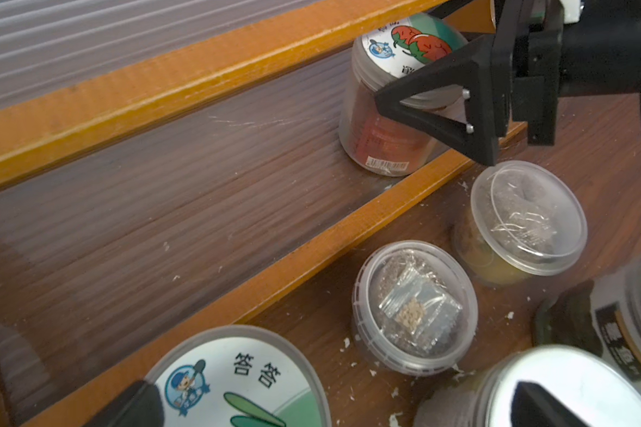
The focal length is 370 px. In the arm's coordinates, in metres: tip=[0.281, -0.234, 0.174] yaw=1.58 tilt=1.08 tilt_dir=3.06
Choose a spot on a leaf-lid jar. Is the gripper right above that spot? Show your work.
Leaf-lid jar: pixel (256, 397)
Going straight down, the gripper lands at: (303, 403)
Error right in the image ~ -0.020 m
Error up in the image ~ 0.001 m
Image right, in the arm's axes = (cos(yaw), sin(yaw)) = (cos(1.58), sin(1.58)) = (-0.009, 1.000)
Image up, in the arm's axes = (-sin(yaw), cos(yaw)) = (-1.000, -0.009)
Move = error right * image right + error up * image up = -0.020 * (-0.009, 1.000) + 0.001 * (-1.000, -0.009) = (-0.001, -0.020) m
Goal = tip + move = (0.281, -0.234) + (-0.001, -0.020) = (0.280, -0.254) m
Distance to move = sqrt((-0.001)**2 + (-0.020)**2) = 0.02002 m
Lined up (within 0.02 m)? 0.02002 >= 0.02, so no
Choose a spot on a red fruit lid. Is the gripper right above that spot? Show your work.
Red fruit lid: pixel (404, 47)
Going straight down, the gripper lands at: (303, 403)
Error right in the image ~ 0.057 m
Error up in the image ~ 0.188 m
Image right, in the arm's axes = (cos(yaw), sin(yaw)) = (cos(1.58), sin(1.58)) = (-0.009, 1.000)
Image up, in the arm's axes = (-sin(yaw), cos(yaw)) = (-1.000, -0.009)
Move = error right * image right + error up * image up = 0.057 * (-0.009, 1.000) + 0.188 * (-1.000, -0.009) = (-0.189, 0.055) m
Goal = tip + move = (0.281, -0.234) + (-0.189, 0.055) = (0.092, -0.179) m
Distance to move = sqrt((-0.189)**2 + 0.055**2) = 0.197 m
Lined up (within 0.02 m)? 0.197 >= 0.02, so no
